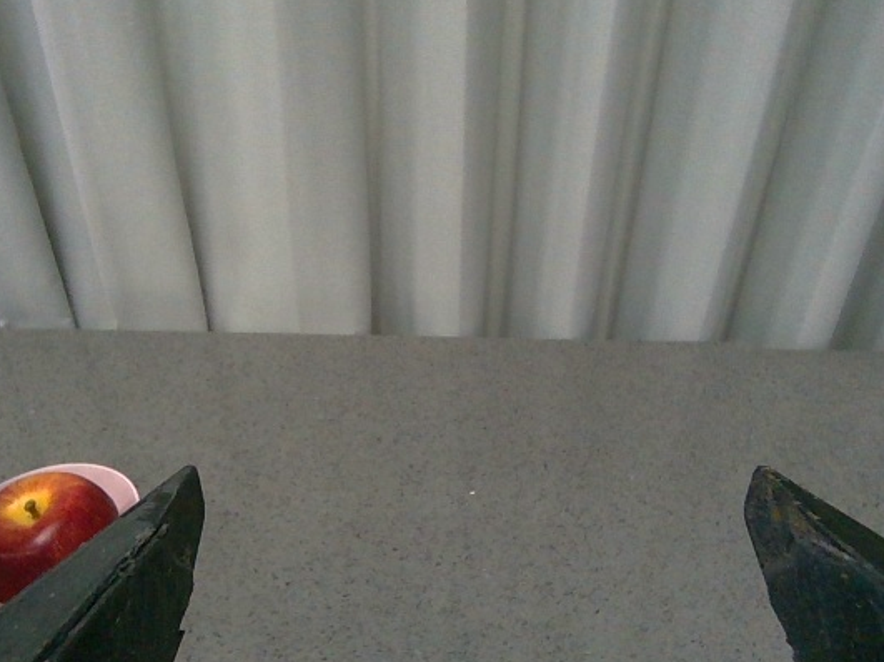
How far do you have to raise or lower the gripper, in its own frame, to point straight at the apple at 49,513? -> Shift 8.0 in down.
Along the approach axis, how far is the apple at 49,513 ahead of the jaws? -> Roughly 7.6 in ahead of the tips.
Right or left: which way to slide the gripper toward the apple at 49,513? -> Left, no doubt.
